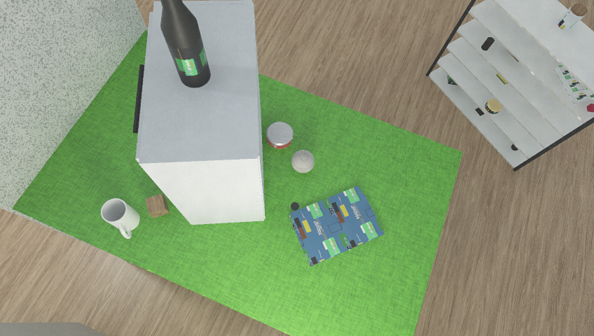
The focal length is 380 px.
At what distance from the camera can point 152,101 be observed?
0.72m

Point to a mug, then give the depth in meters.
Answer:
(116, 212), 1.069 meters

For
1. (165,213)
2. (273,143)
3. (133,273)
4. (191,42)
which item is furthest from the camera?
(133,273)

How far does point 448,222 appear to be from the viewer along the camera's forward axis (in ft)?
6.67

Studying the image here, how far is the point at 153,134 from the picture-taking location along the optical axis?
693 millimetres

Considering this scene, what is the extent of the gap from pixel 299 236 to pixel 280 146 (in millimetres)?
288

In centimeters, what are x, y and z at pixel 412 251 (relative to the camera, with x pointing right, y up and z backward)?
(33.8, -24.4, -109.9)

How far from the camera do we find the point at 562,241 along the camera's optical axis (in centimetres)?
203.0

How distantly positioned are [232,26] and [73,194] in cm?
71.6

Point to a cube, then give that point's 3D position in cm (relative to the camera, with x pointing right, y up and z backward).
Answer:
[157,206], at (-39.4, -10.8, -106.1)

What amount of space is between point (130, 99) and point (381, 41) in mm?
1766

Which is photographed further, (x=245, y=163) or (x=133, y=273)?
(x=133, y=273)

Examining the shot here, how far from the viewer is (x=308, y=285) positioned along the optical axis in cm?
104.8

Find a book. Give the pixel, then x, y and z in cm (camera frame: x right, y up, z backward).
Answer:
[335, 225], at (11.2, -16.8, -110.6)

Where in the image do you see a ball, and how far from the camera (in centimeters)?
[302, 161], 111.4 centimeters

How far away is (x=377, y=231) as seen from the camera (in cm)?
110.6

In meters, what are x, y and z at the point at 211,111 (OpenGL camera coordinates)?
(-0.162, 0.108, -0.718)

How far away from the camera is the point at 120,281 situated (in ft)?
6.00

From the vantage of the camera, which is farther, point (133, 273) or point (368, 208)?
point (133, 273)

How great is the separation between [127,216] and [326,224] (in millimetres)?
550

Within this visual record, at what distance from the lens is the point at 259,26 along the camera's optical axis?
246.8 centimetres
